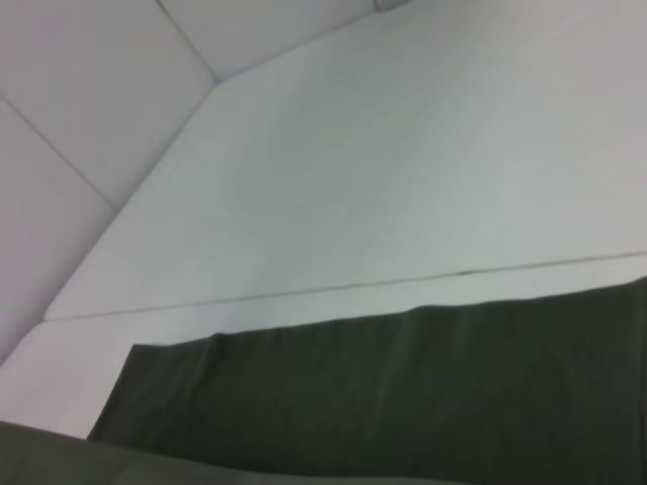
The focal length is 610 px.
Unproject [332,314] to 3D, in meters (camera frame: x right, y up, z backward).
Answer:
(0.002, -0.060, -0.531)

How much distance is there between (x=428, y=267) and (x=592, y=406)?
18.9 centimetres

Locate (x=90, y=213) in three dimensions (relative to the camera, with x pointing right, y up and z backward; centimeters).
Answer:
(-39.9, 5.4, -103.1)

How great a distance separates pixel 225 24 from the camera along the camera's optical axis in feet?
3.67

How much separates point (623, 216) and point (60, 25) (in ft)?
3.02

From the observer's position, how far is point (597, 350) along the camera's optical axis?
36.5 centimetres

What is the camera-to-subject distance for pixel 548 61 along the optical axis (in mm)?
620

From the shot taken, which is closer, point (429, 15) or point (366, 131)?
point (366, 131)

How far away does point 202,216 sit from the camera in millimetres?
844

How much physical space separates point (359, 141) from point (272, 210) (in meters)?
0.13

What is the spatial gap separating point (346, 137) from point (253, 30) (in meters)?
0.46

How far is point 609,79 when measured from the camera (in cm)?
54.4

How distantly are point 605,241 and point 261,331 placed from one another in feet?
0.99

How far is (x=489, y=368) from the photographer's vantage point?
39.8 centimetres

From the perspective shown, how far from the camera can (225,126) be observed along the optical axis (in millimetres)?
1052

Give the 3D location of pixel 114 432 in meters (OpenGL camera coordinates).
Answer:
(-0.201, -0.175, -0.579)

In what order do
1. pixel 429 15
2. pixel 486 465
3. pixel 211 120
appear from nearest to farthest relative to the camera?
1. pixel 486 465
2. pixel 429 15
3. pixel 211 120

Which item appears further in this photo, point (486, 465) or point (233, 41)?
point (233, 41)

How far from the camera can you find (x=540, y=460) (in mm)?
337

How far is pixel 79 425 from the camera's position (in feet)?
2.11

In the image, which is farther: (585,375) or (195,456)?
(195,456)

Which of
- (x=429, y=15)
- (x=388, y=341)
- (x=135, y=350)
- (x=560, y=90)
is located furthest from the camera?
(x=429, y=15)

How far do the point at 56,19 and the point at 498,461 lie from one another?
96.9 centimetres
